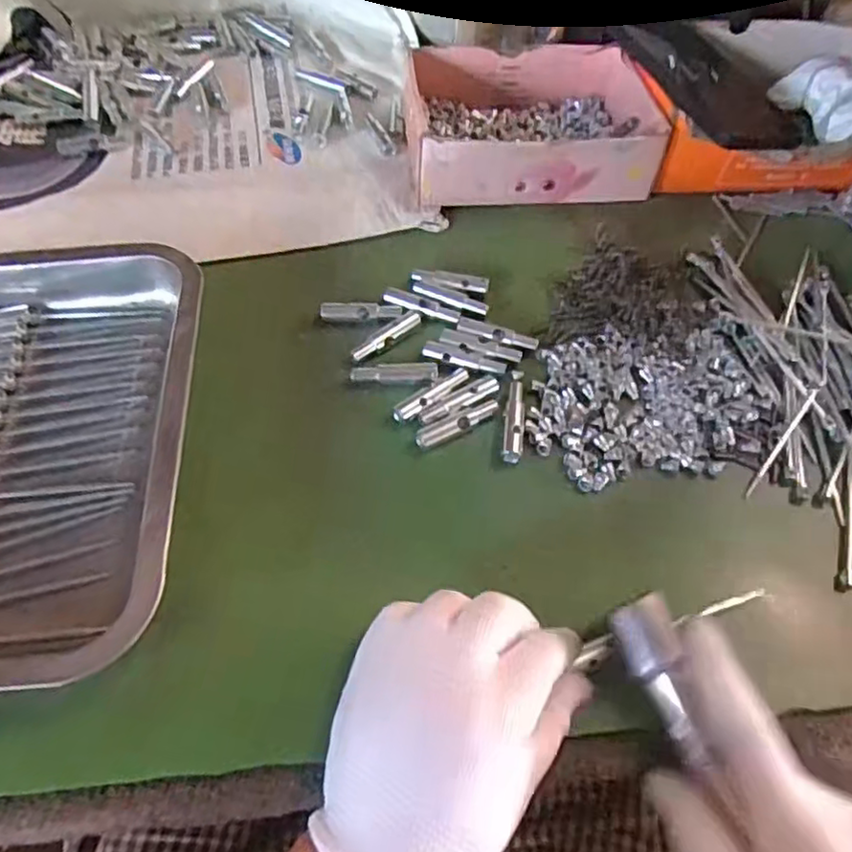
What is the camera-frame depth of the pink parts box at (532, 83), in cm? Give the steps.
Opposite edges: (405, 129), (668, 122)
Physical size parallel to the image plane ≈ 20.1 cm
Size in the image = √((668 − 405)² + (129 − 122)²) = 263 px
Focal length ≈ 640 px
Distance from the camera = focal length × physical size / size in the image = 640 × 20.1 / 263 = 48.9 cm
